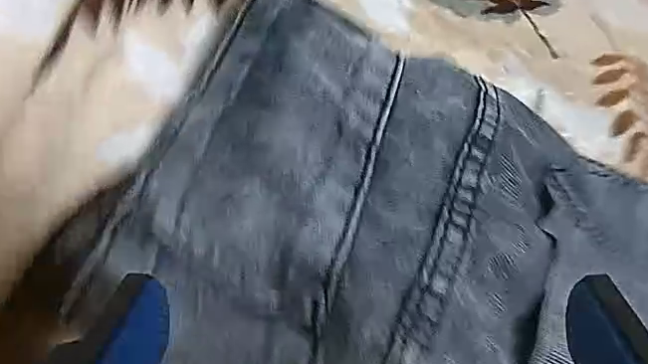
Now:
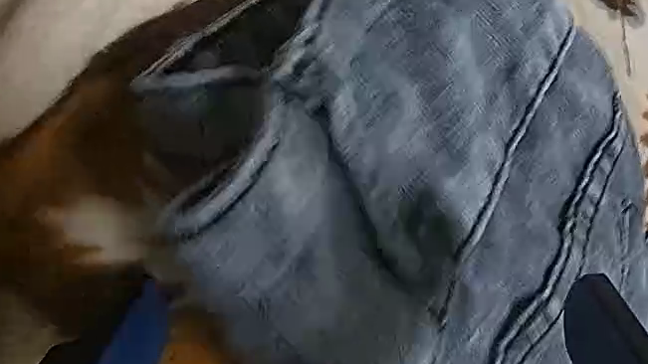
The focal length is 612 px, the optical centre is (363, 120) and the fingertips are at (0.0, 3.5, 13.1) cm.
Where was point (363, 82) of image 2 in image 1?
[199, 198]
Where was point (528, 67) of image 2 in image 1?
[353, 118]
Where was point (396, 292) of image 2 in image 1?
[266, 319]
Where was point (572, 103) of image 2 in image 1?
[420, 121]
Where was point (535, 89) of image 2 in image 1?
[371, 130]
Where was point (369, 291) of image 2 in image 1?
[239, 323]
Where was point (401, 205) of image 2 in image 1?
[264, 265]
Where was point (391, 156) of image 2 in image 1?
[243, 234]
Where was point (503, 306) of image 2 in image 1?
[388, 303]
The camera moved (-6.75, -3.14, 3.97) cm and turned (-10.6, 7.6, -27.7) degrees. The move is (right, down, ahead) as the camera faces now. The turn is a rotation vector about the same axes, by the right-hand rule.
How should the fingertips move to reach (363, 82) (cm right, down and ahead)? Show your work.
Match in image 1: (199, 198)
Lens distortion: small
Without the rotation = (199, 198) rotated by (10.6, -7.6, 27.7) degrees = (119, -20)
Shift in x = 119 - 363 = -244 px
Pixels from centre = 119 - 363 = -244 px
Depth = (focal length * move right - pixels from centre * move ahead) / shift = (612 * (-6.75) - (-244) * 3.97) / (-244) = (-4131 - (-968.68)) / (-244) = -3162.32 / (-244) = 13.0 cm
Right of the camera = (x - centre x) * depth / focal length = (363 - 363) * 13.0 / 612 = 0.0 cm
Down from the camera = (y - centre y) * depth / focal length = (82 - 120) * 13.0 / 612 = -0.8 cm
Offset = (right, down, depth) - fingertips = (0.0, -0.8, 13.0) - (0.0, 3.5, 13.1) = (0.0, -4.3, -0.1) cm
If I closed now, would that point be between the fingertips? no
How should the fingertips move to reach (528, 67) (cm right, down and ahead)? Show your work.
Match in image 1: (353, 118)
Lens distortion: small
Without the rotation = (353, 118) rotated by (10.6, -7.6, 27.7) degrees = (303, -17)
Shift in x = 303 - 528 = -225 px
Pixels from centre = 303 - 363 = -60 px
Depth = (focal length * move right - pixels from centre * move ahead) / shift = (612 * (-6.75) - (-60) * 3.97) / (-225) = (-4131 - (-238.2)) / (-225) = -3892.8 / (-225) = 17.3 cm
Right of the camera = (x - centre x) * depth / focal length = (528 - 363) * 17.3 / 612 = 4.7 cm
Down from the camera = (y - centre y) * depth / focal length = (67 - 120) * 17.3 / 612 = -1.5 cm
Offset = (right, down, depth) - fingertips = (4.7, -1.5, 17.3) - (0.0, 3.5, 13.1) = (4.7, -5.0, 4.2) cm
If I closed now, would that point be between the fingertips? no
